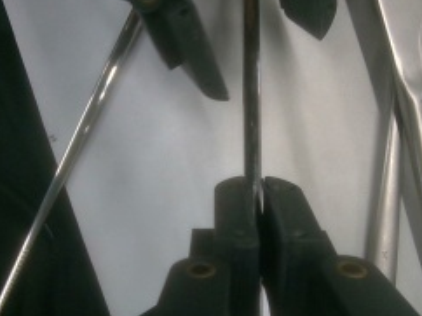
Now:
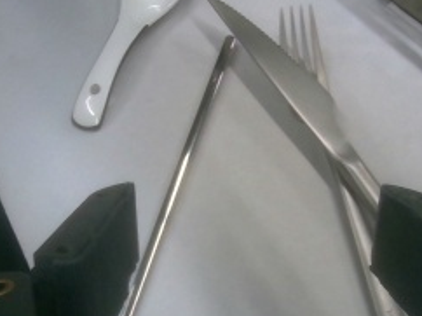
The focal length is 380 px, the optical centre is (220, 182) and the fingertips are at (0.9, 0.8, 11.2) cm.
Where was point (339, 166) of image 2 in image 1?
[400, 95]
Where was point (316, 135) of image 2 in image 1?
[390, 46]
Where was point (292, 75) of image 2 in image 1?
out of view
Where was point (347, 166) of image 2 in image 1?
[410, 97]
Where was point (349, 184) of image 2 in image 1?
[403, 119]
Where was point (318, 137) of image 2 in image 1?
[391, 50]
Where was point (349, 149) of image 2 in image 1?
[421, 76]
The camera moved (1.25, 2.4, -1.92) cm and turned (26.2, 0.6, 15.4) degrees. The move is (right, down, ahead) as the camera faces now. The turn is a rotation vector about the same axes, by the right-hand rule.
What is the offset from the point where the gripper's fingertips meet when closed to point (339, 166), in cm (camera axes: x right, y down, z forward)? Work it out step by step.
In image 1: (400, 95)
Lens distortion: small
Without the rotation = (400, 95) rotated by (-26.2, -0.6, -15.4) degrees = (385, 226)
Parallax in y = 226 - 166 = 60 px
Pixels from centre = 226 - 182 = 44 px
Depth = (focal length * move down - pixels from centre * move ahead) / parallax = (380 * 2.4 - 44 * (-1.92)) / 60 = (912 - (-84.48)) / 60 = 996.48 / 60 = 16.6 cm
Right of the camera = (x - centre x) * depth / focal length = (339 - 220) * 16.6 / 380 = 5.2 cm
Down from the camera = (y - centre y) * depth / focal length = (166 - 182) * 16.6 / 380 = -0.7 cm
From the fingertips = (right, down, depth) - fingertips = (5.2, -0.7, 16.6) - (0.9, 0.8, 11.2) = (4.3, -1.5, 5.4) cm
Between the fingers? no
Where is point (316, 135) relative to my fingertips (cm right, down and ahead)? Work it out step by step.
In image 1: (390, 46)
Lens distortion: small
Without the rotation = (390, 46) rotated by (-26.2, -0.6, -15.4) degrees = (356, 187)
Parallax in y = 187 - 135 = 52 px
Pixels from centre = 187 - 182 = 5 px
Depth = (focal length * move down - pixels from centre * move ahead) / parallax = (380 * 2.4 - 5 * (-1.92)) / 52 = (912 - (-9.6)) / 52 = 921.6 / 52 = 17.7 cm
Right of the camera = (x - centre x) * depth / focal length = (316 - 220) * 17.7 / 380 = 4.5 cm
Down from the camera = (y - centre y) * depth / focal length = (135 - 182) * 17.7 / 380 = -2.2 cm
From the fingertips = (right, down, depth) - fingertips = (4.5, -2.2, 17.7) - (0.9, 0.8, 11.2) = (3.6, -3.0, 6.5) cm
Between the fingers? no
